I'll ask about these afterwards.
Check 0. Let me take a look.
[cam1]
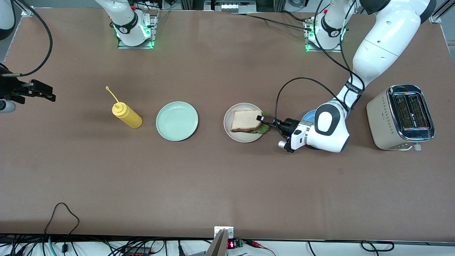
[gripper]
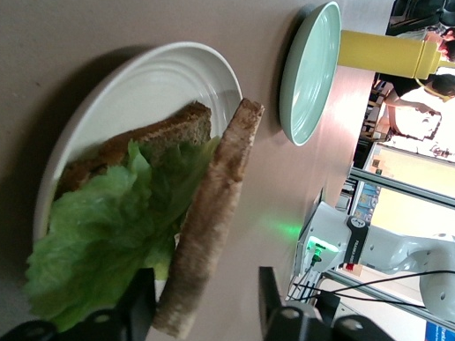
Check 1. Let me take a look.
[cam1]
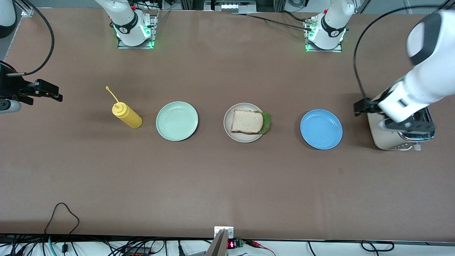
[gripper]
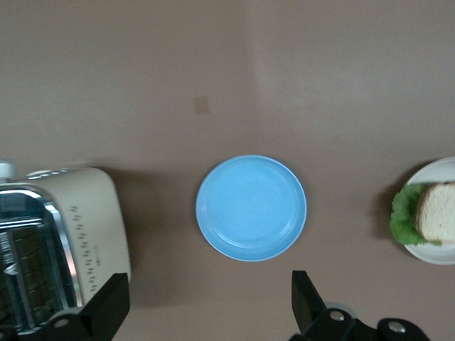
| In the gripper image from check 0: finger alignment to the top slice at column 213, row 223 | Right 3 mm, up 30 mm |
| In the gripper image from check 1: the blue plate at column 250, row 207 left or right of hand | Right |
